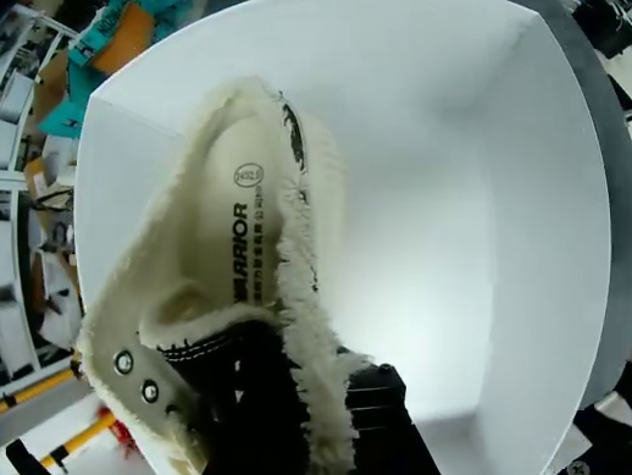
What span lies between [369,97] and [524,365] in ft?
0.888

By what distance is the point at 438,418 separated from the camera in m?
0.201

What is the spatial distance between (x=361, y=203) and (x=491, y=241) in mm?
124

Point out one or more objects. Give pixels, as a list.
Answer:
- insole [244, 232]

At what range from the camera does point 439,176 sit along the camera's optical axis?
201mm

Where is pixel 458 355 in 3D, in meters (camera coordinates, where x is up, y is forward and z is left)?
(-0.111, 0.199, -0.135)

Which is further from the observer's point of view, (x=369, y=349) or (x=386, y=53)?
(x=369, y=349)

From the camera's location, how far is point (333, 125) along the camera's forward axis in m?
0.214

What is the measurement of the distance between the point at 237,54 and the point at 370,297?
21.1 centimetres

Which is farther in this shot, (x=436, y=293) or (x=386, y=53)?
(x=436, y=293)

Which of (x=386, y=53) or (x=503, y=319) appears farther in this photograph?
(x=503, y=319)

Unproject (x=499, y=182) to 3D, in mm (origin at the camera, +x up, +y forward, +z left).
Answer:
(52, 187, -166)

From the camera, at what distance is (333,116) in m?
0.214

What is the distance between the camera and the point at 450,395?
0.654 feet

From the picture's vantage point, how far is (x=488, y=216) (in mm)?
194

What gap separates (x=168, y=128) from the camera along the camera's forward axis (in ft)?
0.641

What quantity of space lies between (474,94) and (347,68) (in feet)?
0.394

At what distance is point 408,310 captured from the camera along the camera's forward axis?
208mm
